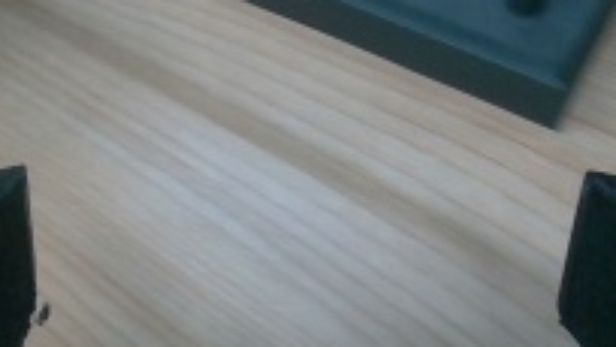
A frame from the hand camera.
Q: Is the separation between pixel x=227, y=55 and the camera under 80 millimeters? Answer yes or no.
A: No.
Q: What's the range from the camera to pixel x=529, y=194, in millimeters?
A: Approximately 158 millimeters.
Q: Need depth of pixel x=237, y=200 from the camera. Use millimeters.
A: Approximately 156 millimeters.
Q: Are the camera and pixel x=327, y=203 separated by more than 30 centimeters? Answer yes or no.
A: No.
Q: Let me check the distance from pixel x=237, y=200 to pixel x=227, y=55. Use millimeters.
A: Approximately 50 millimeters.
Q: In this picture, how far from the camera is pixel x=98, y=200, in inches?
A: Approximately 6.1 inches.
